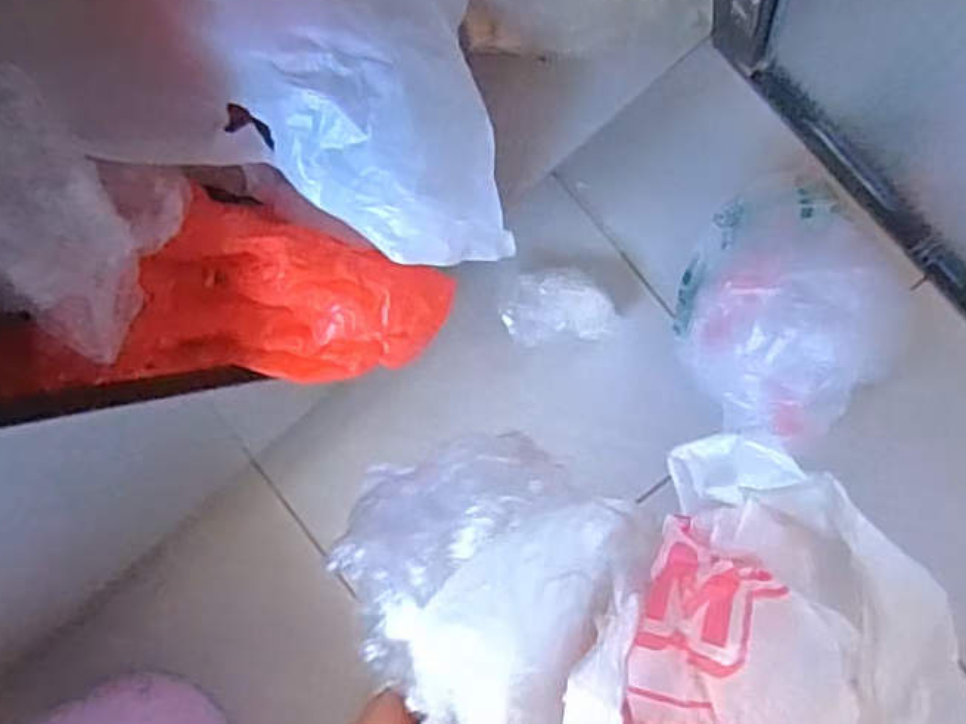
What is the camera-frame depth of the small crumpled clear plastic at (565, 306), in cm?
72.9
